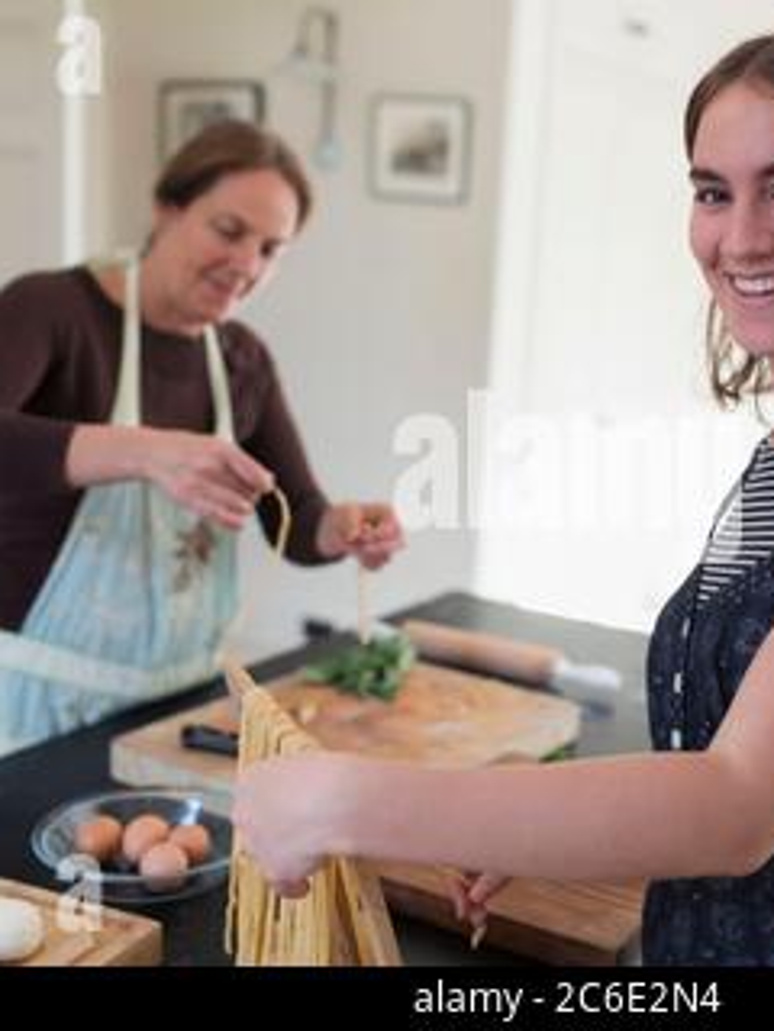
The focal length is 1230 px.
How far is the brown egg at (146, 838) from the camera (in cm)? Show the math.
Endpoints: (121, 855), (165, 819)
Actual span ~ 4.2 cm
Apparent span = sqrt((165 - 121)**2 + (855 - 819)**2) = 57 px
Depth = focal length * actual span / apparent span = 1230 * 4.2 / 57 = 90.6 cm
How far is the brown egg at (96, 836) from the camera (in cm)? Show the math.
Endpoints: (99, 814), (99, 864)
Actual span ~ 3.7 cm
Apparent span = 864 - 814 = 50 px
Depth = focal length * actual span / apparent span = 1230 * 3.7 / 50 = 91.0 cm
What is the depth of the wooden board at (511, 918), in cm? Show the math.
Endpoints: (389, 906), (639, 929)
Actual span ~ 17.9 cm
Apparent span = sqrt((639 - 389)**2 + (929 - 906)**2) = 251 px
Depth = focal length * actual span / apparent span = 1230 * 17.9 / 251 = 87.7 cm
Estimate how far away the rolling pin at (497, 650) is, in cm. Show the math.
Endpoints: (399, 629), (622, 680)
Actual span ~ 27.2 cm
Apparent span = sqrt((622 - 399)**2 + (680 - 629)**2) = 229 px
Depth = focal length * actual span / apparent span = 1230 * 27.2 / 229 = 146.1 cm
